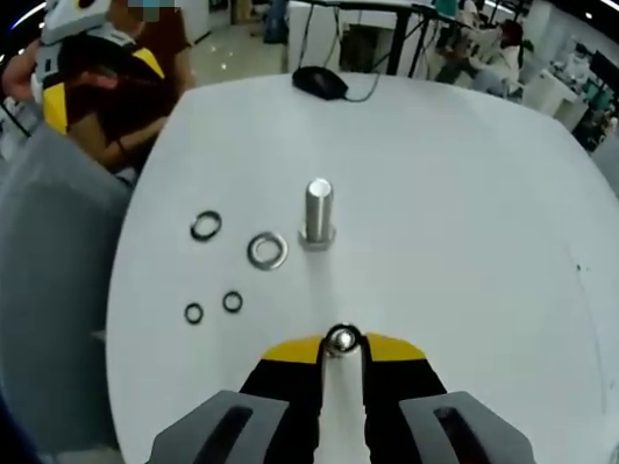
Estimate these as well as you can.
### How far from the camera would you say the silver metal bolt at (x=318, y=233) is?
201 mm.

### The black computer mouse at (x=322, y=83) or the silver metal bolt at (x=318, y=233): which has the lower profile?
The black computer mouse.

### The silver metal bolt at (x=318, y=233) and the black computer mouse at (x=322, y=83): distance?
286 mm.

